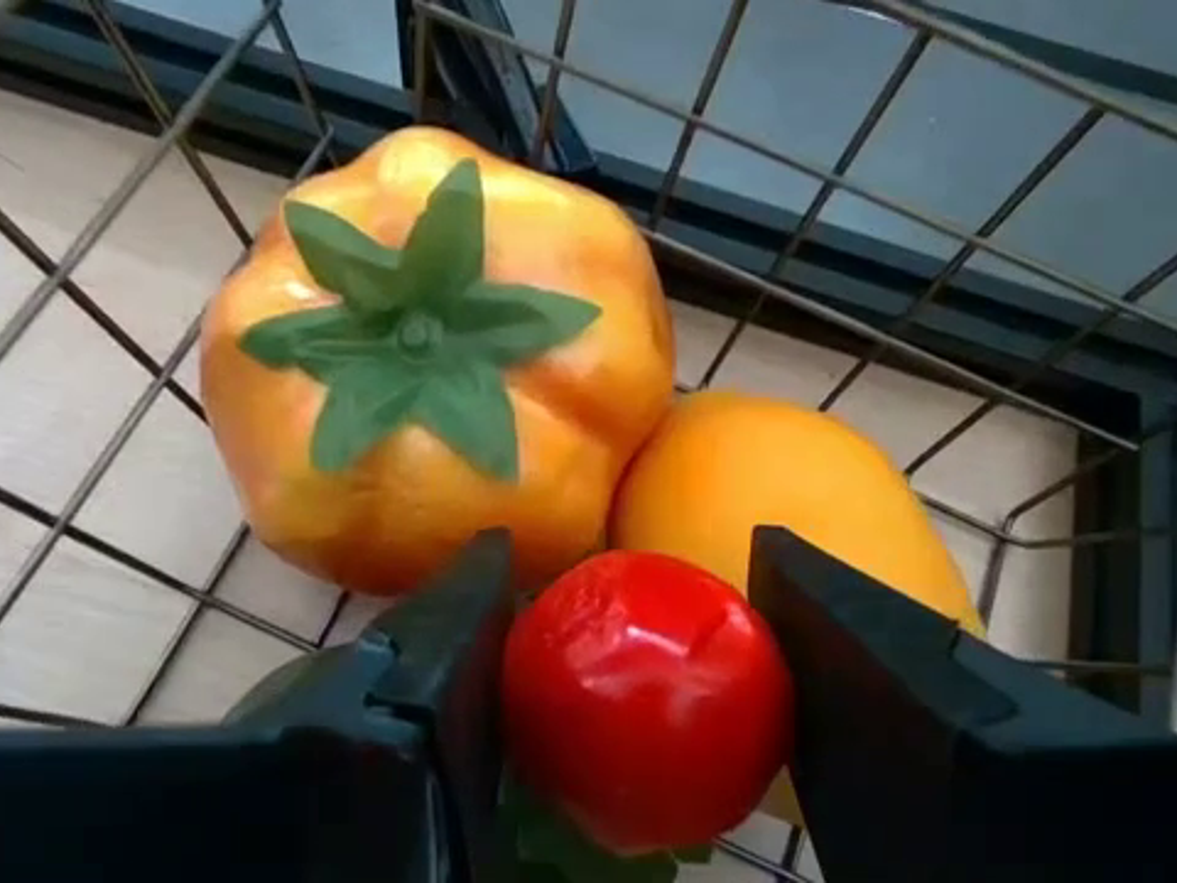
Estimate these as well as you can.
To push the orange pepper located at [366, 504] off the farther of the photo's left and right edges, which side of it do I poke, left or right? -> left
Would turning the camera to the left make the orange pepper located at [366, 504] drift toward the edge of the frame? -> no
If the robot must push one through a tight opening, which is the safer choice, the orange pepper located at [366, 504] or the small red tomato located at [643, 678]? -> the small red tomato
